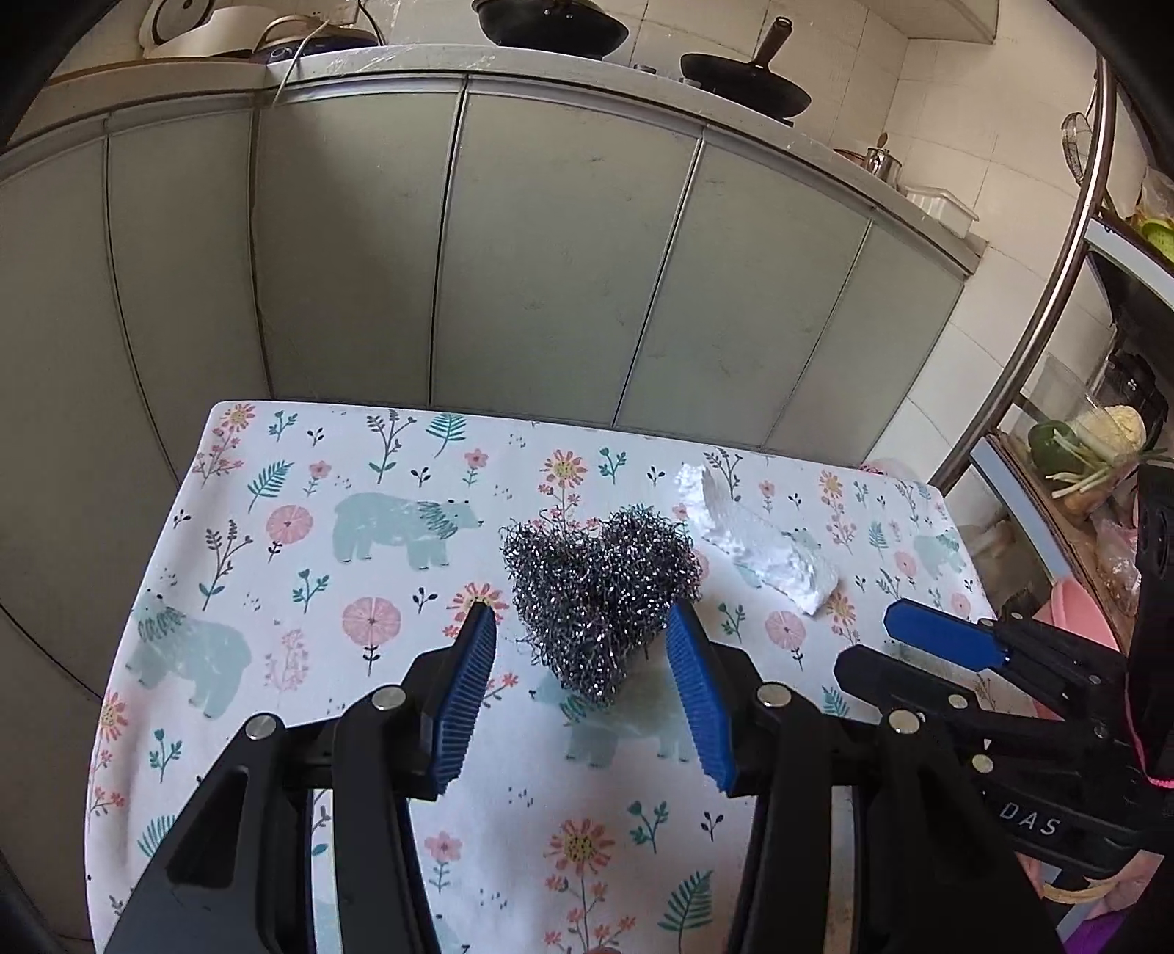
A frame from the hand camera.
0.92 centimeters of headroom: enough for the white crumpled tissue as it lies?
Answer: No
